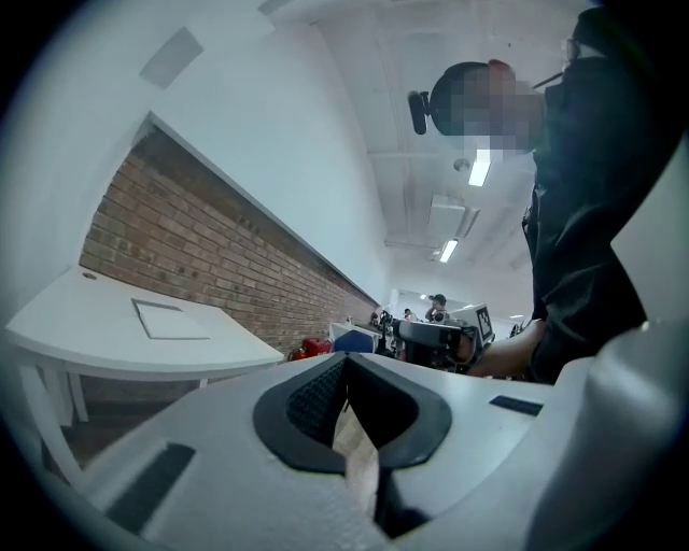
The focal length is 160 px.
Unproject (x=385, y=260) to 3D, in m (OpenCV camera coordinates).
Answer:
(1.070, -0.253, 4.139)

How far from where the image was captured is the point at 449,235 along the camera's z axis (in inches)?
106.79

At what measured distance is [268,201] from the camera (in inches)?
35.52

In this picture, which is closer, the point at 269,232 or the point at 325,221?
the point at 269,232

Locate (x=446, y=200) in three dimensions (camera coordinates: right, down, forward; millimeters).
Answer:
(1555, -1075, 2142)

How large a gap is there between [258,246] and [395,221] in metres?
2.987

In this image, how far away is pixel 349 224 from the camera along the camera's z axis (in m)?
1.952

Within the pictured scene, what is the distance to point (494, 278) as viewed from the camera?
356.9 cm

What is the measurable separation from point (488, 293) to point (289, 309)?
499.4cm

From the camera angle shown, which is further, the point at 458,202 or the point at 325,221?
the point at 458,202

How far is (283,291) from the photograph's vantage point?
1347mm

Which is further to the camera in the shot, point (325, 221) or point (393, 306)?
point (393, 306)

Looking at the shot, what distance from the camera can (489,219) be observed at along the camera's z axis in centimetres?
229.3

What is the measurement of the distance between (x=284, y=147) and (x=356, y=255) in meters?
1.664

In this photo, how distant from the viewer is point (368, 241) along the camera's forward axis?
272.2cm

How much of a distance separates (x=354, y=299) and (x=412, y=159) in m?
2.474

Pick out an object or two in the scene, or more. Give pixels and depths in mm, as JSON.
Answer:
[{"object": "brick wall", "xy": [206, 258], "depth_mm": 744}]

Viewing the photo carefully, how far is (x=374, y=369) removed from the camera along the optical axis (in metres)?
0.081
